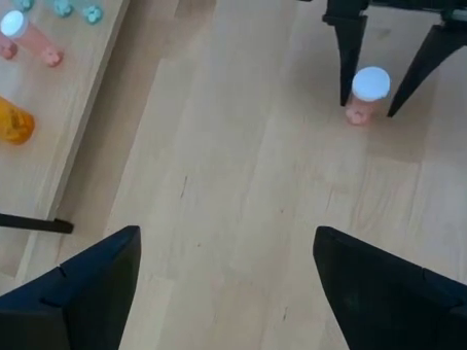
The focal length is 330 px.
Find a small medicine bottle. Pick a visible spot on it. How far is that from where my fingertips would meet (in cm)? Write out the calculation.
Where the fingertips would meet: at (227, 247), depth ≈ 11.0 cm
Small medicine bottle: at (370, 85), depth ≈ 25.7 cm
Forward = object depth - fingertip depth = 25.7 - 11.0 = 14.7 cm
Right of the fingertips ≈ 12.5 cm
Down from the fingertips ≈ -9.9 cm
Distance = sqrt(forward^2 + right^2 + down^2) = sqrt(14.7^2 + 12.5^2 + (-9.9)^2) = 21.7 cm
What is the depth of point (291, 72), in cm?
34.2
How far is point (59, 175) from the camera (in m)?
0.341
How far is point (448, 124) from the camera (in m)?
0.291
